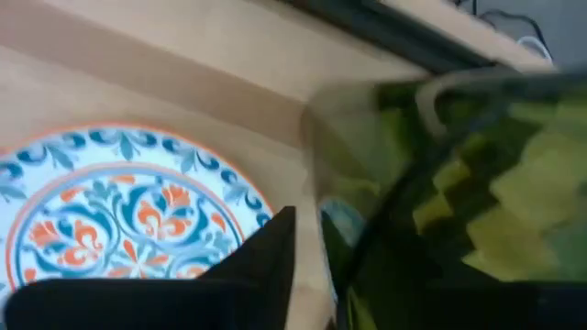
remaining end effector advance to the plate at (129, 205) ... 7.3 centimetres
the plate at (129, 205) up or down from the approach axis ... down
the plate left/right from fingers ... left by 11.8 centimetres
